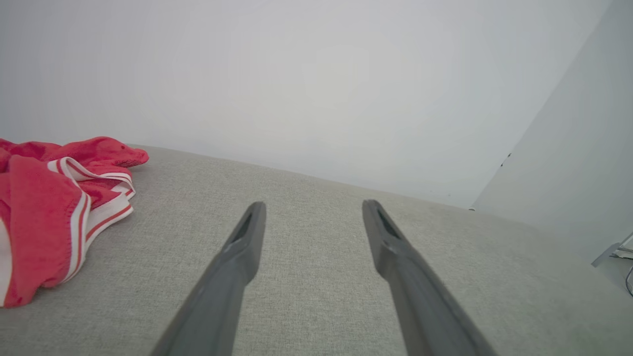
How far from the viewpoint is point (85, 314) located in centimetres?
17.6

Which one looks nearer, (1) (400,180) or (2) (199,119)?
(2) (199,119)

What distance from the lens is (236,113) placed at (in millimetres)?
536

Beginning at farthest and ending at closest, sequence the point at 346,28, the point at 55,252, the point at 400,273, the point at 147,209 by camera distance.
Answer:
the point at 346,28, the point at 147,209, the point at 55,252, the point at 400,273

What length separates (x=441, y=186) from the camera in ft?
2.355

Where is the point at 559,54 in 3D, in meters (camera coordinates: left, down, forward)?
(-0.600, -0.288, 0.559)

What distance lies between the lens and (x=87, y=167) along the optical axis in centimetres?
25.9

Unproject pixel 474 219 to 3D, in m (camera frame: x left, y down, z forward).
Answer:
(-0.310, 0.094, 0.465)

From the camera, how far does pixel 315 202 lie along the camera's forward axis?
37.7 centimetres

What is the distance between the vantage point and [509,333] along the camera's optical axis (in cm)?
25.9

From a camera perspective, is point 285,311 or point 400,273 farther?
point 285,311

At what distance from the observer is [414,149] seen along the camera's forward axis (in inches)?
25.14

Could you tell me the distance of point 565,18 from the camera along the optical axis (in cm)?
52.1

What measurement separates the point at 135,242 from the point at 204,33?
0.399 meters

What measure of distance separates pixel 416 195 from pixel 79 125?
0.863m

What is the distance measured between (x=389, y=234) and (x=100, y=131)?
681 millimetres

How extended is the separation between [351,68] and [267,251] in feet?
1.364
